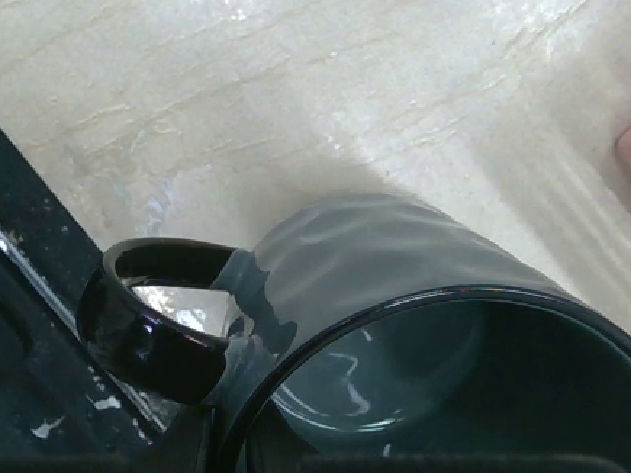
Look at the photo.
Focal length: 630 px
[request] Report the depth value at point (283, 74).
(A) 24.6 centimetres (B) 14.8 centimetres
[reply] (A)
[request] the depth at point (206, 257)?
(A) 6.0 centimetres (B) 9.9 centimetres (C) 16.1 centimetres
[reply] (C)
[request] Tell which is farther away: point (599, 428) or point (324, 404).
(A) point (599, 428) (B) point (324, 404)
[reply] (B)
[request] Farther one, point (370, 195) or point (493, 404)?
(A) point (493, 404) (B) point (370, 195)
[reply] (B)
